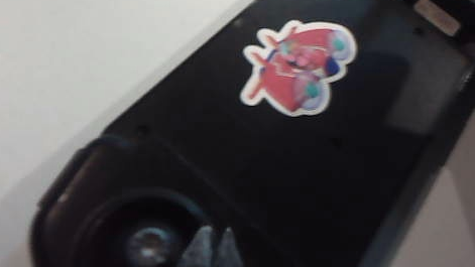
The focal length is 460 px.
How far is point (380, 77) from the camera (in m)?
0.165
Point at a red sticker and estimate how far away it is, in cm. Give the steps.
Pixel: (302, 57)
Endpoints: (252, 65), (345, 71)
Apparent size = √((345 - 252)² + (71 - 65)²) = 93 px
Real size ≈ 3.4 cm
Depth = focal length · real size / apparent size = 460 · 3.4 / 93 = 16.8 cm
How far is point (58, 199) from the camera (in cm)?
11.2
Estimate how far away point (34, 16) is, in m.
0.162
